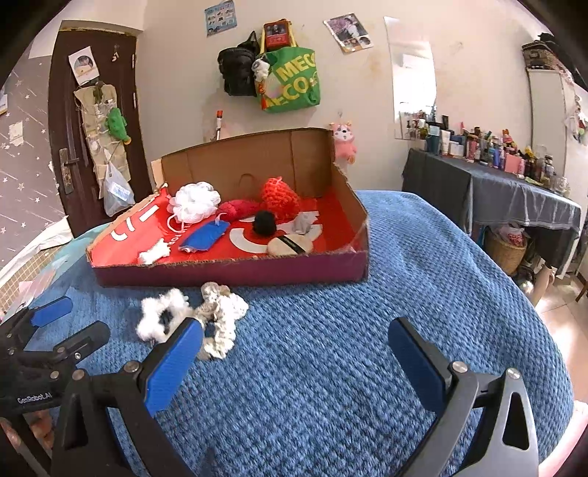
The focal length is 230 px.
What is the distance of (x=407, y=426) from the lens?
94 mm

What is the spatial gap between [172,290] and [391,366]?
0.208 metres

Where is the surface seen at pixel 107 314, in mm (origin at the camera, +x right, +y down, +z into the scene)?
(-223, 71, 193)

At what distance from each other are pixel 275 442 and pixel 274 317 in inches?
4.24

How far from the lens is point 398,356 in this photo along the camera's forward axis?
9.1 centimetres

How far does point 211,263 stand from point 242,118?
1286mm

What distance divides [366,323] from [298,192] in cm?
31.0

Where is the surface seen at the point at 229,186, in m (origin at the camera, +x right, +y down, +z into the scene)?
(-0.129, -0.137, 0.420)

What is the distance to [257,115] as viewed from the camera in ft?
3.722

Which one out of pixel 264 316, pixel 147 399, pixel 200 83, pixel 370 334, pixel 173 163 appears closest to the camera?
pixel 147 399

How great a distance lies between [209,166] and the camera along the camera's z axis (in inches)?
15.70

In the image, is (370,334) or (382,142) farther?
(382,142)

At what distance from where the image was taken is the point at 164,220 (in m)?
0.369

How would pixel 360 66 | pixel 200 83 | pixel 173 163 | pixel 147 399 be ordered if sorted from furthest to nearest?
pixel 200 83, pixel 360 66, pixel 173 163, pixel 147 399

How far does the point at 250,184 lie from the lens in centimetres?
41.9

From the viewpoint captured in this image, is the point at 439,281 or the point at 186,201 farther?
the point at 186,201

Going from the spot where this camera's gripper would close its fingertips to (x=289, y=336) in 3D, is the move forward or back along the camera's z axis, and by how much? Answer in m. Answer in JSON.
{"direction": "forward", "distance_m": 0.042}

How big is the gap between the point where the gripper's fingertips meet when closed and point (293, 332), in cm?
5.3

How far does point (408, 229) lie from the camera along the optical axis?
0.298 metres

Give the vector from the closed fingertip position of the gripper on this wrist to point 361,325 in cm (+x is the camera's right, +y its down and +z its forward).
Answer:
(5.4, 2.1, 4.3)

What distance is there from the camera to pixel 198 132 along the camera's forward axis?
120.8 cm

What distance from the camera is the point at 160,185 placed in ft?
1.295

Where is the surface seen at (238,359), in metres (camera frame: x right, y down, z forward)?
(-0.042, 0.079, 0.154)

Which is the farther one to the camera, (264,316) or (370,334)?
(264,316)

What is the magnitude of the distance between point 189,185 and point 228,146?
0.339ft

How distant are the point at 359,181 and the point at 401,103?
1.920 ft

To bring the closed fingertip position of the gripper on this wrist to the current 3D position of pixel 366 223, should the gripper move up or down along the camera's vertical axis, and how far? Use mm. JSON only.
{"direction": "up", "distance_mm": 62}
